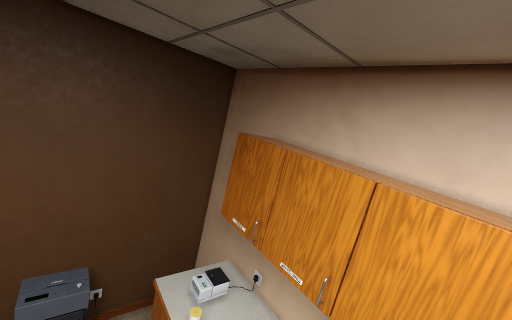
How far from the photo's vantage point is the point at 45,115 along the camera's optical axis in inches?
55.65

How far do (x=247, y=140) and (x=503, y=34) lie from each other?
1.08m

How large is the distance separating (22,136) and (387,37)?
1993mm

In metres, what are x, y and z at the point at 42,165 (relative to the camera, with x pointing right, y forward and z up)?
(-1.387, 1.474, -0.036)

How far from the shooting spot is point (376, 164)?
3.596 feet

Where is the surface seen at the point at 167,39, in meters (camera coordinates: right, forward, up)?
(-0.634, 1.626, 0.863)

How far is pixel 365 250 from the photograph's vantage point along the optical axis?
0.81m

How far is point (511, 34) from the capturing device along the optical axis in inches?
24.49

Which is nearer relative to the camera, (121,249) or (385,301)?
(385,301)

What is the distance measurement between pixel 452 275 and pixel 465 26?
69.5 centimetres

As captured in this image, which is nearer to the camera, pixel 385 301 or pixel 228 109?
pixel 385 301

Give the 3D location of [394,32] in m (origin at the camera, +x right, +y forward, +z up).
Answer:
(0.465, 0.763, 0.428)

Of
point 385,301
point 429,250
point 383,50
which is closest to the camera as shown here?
point 429,250

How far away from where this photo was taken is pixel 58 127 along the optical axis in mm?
1467

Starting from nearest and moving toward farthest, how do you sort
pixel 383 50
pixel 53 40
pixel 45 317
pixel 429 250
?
pixel 429 250, pixel 383 50, pixel 53 40, pixel 45 317

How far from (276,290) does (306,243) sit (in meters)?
0.75

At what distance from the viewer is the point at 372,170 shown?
3.637 feet

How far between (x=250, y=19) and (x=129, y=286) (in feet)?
7.81

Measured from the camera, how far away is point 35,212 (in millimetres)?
1523

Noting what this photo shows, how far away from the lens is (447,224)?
0.64 meters

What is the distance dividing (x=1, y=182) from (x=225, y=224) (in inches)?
59.75

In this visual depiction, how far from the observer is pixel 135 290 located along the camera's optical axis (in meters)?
2.14
